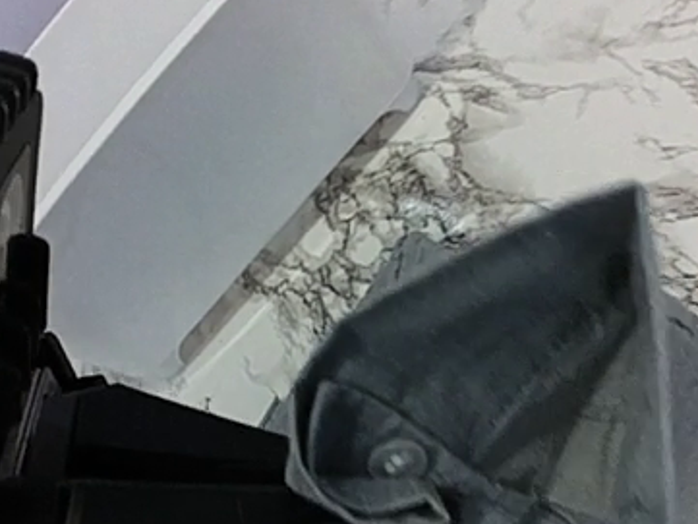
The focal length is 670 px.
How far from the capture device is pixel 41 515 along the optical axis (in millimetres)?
108

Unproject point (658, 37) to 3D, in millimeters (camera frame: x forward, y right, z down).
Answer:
(362, 188, -138)

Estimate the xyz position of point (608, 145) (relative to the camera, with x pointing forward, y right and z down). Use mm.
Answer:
(350, 144, -66)

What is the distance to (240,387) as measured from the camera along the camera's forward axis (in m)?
0.422

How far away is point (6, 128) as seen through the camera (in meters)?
0.085

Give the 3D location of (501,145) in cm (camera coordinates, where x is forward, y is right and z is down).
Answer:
(39.3, 9.2, -7.1)

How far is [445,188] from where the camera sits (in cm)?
40.3

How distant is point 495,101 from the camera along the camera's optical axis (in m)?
0.413

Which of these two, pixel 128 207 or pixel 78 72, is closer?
pixel 128 207

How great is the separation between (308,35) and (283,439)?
0.926ft

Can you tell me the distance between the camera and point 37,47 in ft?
1.655

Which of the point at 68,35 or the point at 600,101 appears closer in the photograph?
the point at 600,101

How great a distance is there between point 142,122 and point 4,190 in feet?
0.825

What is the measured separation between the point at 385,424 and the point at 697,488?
19.8 cm

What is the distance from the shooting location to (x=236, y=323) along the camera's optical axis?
17.85 inches

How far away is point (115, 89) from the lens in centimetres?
55.3

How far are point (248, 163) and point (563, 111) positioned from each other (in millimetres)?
191

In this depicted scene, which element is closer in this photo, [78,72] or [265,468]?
[265,468]

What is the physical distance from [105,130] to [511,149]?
231 millimetres

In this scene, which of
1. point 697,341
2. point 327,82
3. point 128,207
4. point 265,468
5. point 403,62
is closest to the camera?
point 265,468

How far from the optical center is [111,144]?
0.324m

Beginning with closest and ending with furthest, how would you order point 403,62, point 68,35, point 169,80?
point 169,80, point 403,62, point 68,35

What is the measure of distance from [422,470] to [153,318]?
320 mm
